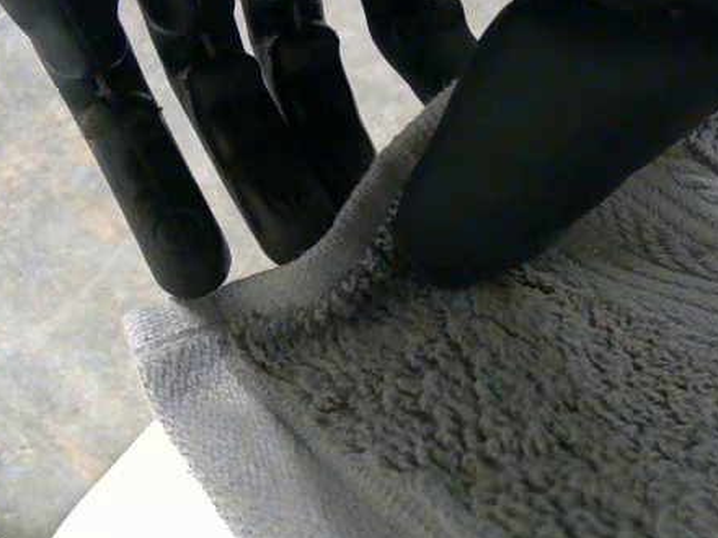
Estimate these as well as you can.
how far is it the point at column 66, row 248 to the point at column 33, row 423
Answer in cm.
Around 15.0 cm
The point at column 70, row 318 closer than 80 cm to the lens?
Yes
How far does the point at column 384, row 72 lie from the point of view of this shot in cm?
Around 58.6 cm
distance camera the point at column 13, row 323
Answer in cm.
Around 52.3 cm
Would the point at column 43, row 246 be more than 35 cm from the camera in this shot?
Yes
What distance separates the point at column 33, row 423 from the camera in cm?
Around 53.9 cm
